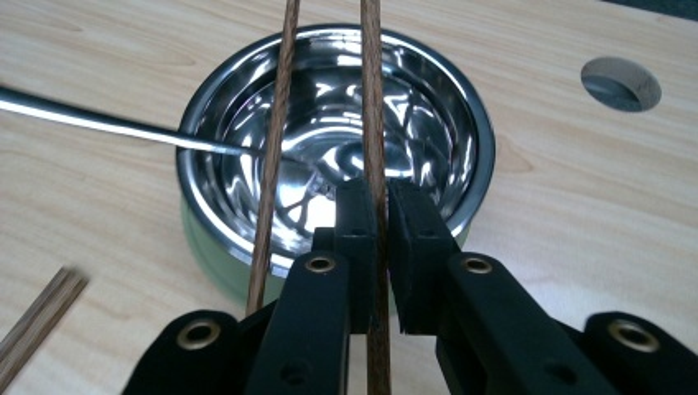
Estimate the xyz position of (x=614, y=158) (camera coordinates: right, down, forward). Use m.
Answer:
(0.158, -0.023, 0.210)

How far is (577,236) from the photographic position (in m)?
0.19

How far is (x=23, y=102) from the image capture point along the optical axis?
4.88 inches

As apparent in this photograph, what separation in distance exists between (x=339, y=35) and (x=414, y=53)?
0.131 feet

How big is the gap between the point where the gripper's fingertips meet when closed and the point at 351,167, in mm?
82

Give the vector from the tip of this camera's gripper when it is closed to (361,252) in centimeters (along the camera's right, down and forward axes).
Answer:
(-0.6, 0.5, -3.9)

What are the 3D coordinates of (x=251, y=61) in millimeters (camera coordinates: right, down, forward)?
(-49, -68, 180)

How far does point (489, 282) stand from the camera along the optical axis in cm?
6.4

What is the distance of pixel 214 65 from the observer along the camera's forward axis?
24.8 centimetres

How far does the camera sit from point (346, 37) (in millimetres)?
187

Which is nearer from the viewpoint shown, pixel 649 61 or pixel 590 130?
pixel 590 130

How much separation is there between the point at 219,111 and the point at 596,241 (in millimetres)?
204

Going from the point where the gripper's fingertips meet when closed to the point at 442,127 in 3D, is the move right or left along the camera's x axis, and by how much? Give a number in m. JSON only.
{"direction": "right", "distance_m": 0.038}

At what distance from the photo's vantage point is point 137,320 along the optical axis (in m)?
0.17

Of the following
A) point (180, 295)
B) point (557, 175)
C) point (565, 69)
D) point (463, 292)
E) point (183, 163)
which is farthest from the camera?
point (565, 69)

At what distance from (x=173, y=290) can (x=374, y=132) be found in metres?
0.13

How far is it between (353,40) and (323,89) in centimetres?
3.1

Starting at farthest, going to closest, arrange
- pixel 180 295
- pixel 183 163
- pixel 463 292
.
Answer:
1. pixel 180 295
2. pixel 183 163
3. pixel 463 292

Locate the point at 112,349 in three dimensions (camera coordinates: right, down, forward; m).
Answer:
(-0.109, 0.071, 0.165)

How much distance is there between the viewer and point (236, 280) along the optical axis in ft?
0.58

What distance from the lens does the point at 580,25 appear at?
0.866 ft

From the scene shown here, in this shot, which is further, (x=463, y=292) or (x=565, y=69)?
(x=565, y=69)

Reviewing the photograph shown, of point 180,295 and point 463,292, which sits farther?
point 180,295

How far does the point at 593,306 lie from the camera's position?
17.2 cm

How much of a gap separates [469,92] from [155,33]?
0.768 feet

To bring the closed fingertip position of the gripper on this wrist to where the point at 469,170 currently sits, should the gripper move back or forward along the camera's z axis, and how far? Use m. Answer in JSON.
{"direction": "forward", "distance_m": 0.039}

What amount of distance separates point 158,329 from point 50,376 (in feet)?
0.16
